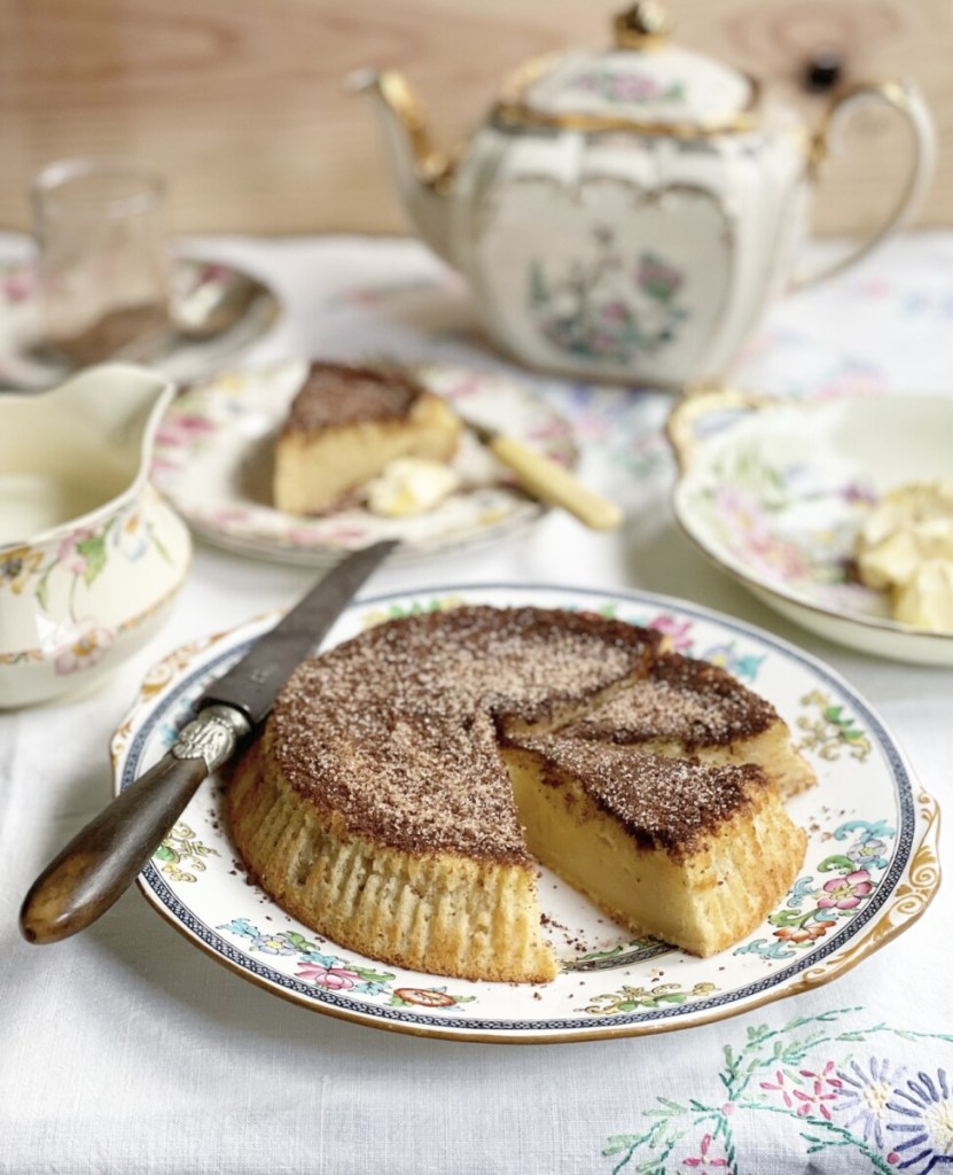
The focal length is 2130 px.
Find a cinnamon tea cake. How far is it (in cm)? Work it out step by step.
Location: (504, 794)
Edge pixels: (236, 780), (786, 814)
Size in pixels = √((786 − 236)² + (814 − 780)²) = 551 px
Real size ≈ 17.1 cm
Depth = focal length × real size / size in pixels = 2130 × 17.1 / 551 = 66.1 cm
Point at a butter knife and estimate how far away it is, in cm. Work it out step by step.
Location: (186, 765)
Edge pixels: (31, 941), (390, 539)
Size in pixels = √((390 − 31)² + (941 − 539)²) = 539 px
Real size ≈ 16.4 cm
Depth = focal length × real size / size in pixels = 2130 × 16.4 / 539 = 64.8 cm
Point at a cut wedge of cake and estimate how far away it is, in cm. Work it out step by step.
Location: (354, 434)
Edge pixels: (274, 469), (437, 396)
Size in pixels = √((437 − 274)² + (469 − 396)²) = 179 px
Real size ≈ 7.7 cm
Depth = focal length × real size / size in pixels = 2130 × 7.7 / 179 = 91.6 cm
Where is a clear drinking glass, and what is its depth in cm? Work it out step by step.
Location: (100, 256)
Edge pixels: (98, 160), (100, 359)
Size in pixels = √((100 − 98)² + (359 − 160)²) = 199 px
Real size ≈ 9.5 cm
Depth = focal length × real size / size in pixels = 2130 × 9.5 / 199 = 101.7 cm
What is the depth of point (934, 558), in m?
0.816
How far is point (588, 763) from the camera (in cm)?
67.5
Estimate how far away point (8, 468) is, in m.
0.784
